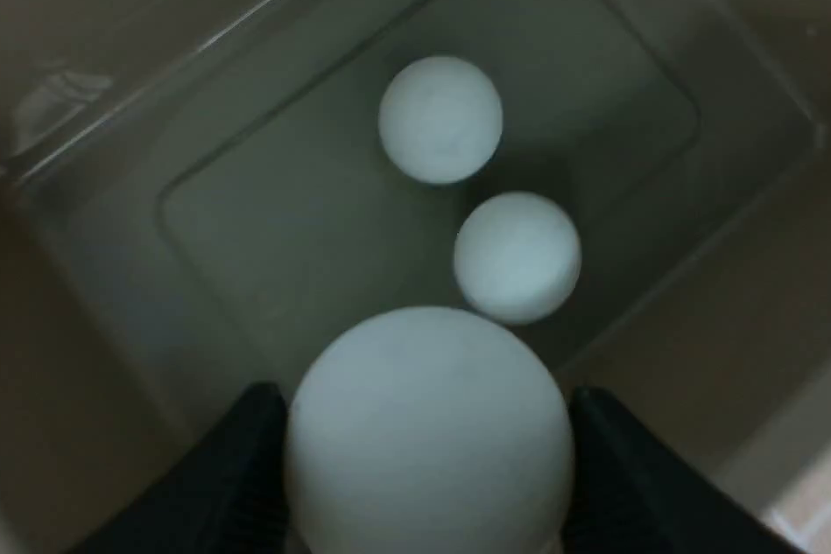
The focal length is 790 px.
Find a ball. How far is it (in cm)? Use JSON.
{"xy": [432, 445], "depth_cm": 8.9}
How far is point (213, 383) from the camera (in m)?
0.246
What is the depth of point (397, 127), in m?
0.235
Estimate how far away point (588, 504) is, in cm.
10.4
